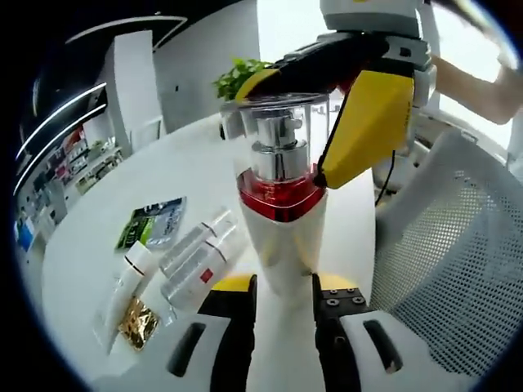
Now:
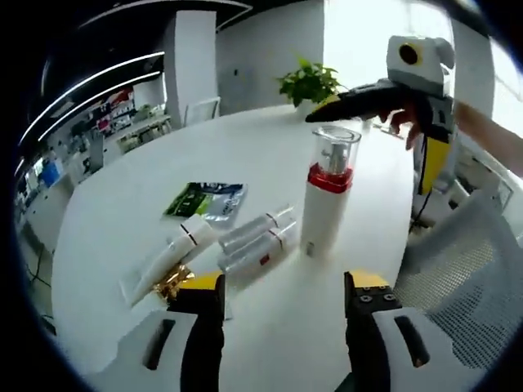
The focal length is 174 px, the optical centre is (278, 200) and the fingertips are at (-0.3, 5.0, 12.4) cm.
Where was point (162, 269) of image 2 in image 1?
[120, 308]
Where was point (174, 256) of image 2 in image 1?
[126, 292]
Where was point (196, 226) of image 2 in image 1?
[137, 255]
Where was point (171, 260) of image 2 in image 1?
[124, 296]
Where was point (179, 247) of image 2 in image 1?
[127, 281]
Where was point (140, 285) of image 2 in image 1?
[107, 328]
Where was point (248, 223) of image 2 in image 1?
[183, 239]
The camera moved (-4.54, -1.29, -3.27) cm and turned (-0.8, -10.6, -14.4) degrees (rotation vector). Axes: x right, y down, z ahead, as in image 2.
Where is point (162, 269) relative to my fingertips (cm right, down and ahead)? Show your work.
In image 1: (120, 308)
Lens distortion: too large to triangulate
Estimated depth ≈ 18.7 cm
Right of the camera ≈ -16.2 cm
Down from the camera ≈ 9.7 cm
Offset = (right, down, depth) − fingertips = (-16.2, 9.7, 18.7) − (-0.3, 5.0, 12.4) = (-15.9, 4.7, 6.3) cm
Would closing now pinch that exact spot? no
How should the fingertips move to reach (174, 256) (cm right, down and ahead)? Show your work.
In image 1: (126, 292)
Lens distortion: too large to triangulate
Estimated depth ≈ 20.2 cm
Right of the camera ≈ -14.5 cm
Down from the camera ≈ 7.9 cm
Offset = (right, down, depth) − fingertips = (-14.5, 7.9, 20.2) − (-0.3, 5.0, 12.4) = (-14.2, 2.9, 7.8) cm
Would closing now pinch that exact spot? no
